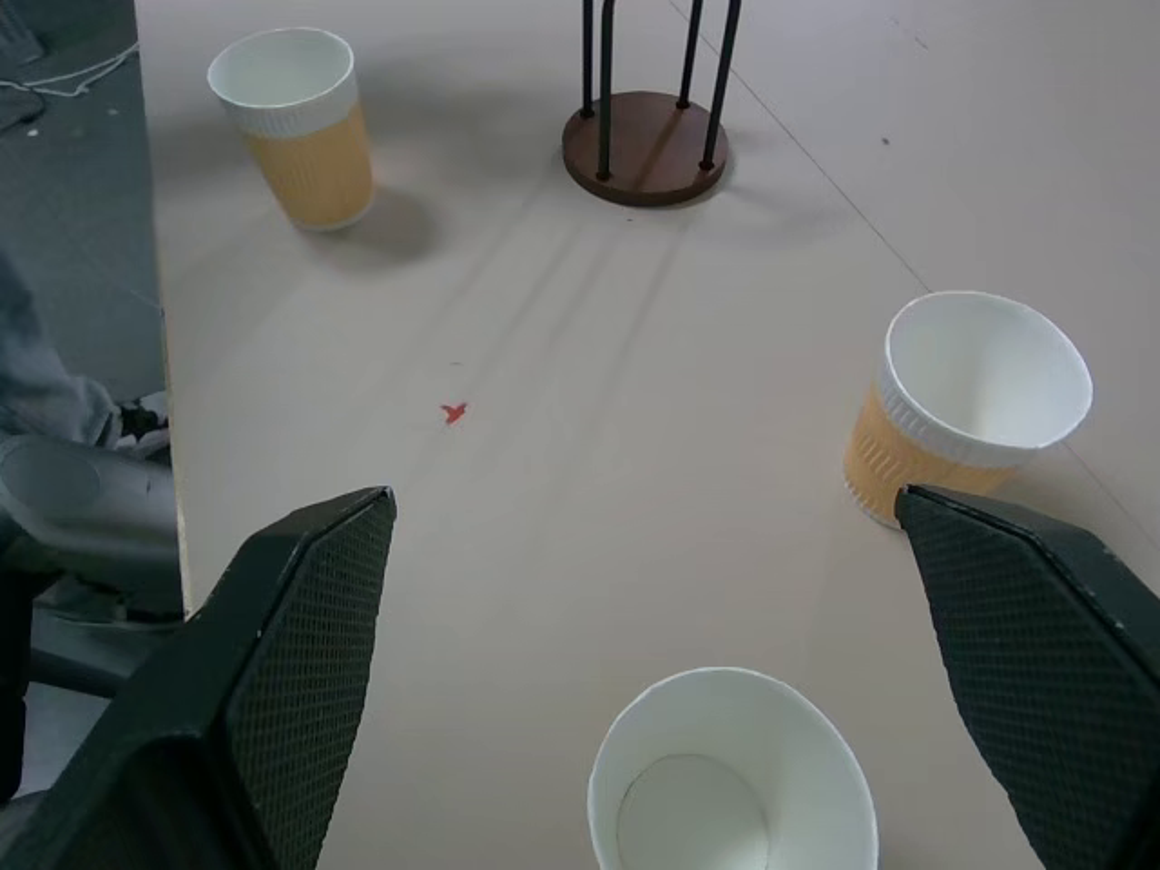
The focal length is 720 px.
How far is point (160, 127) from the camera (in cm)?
47.0
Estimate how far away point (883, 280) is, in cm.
40.3
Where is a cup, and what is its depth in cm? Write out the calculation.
Pixel: (283, 86)
Endpoints: (253, 156), (358, 94)
Size in pixels = sqrt((358 - 253)^2 + (156 - 94)^2) = 122 px
Real size ≈ 6.3 cm
Depth = focal length * real size / size in pixels = 720 * 6.3 / 122 = 37.2 cm
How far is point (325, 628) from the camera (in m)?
0.076
